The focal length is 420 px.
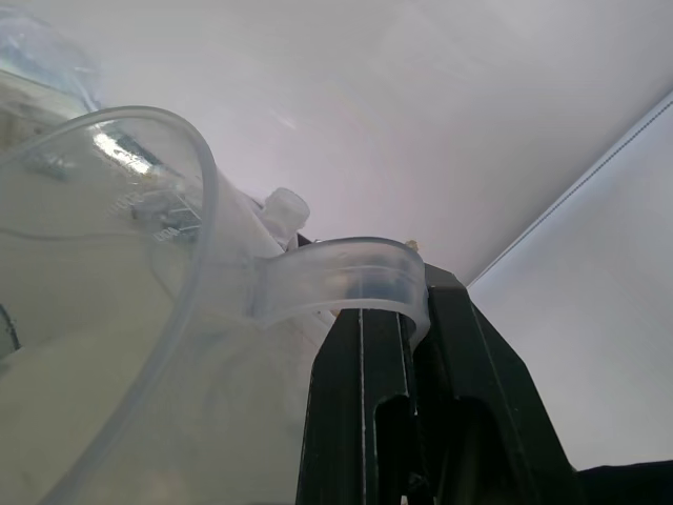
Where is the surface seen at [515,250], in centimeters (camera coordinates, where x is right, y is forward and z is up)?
(39.8, 88.1, 0.1)

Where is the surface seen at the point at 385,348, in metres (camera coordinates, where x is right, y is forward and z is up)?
(0.009, 0.066, -0.016)

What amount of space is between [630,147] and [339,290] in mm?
991

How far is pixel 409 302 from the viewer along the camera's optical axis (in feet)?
0.238

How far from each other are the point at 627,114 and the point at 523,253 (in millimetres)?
318

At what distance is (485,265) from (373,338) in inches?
34.74

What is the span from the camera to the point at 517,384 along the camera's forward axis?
6.3 centimetres

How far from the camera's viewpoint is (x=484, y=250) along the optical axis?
870 millimetres

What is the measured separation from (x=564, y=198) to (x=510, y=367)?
3.138ft

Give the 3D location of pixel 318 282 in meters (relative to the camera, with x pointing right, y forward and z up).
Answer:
(-0.002, 0.079, -0.006)

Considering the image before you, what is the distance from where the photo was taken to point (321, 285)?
79mm

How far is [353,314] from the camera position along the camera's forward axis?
0.239ft

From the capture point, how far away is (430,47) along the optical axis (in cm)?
66.8

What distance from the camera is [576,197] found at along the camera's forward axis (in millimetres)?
882

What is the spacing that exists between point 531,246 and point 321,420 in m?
0.931

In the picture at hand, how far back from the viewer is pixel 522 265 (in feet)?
2.873

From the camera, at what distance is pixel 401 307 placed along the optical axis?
0.072m
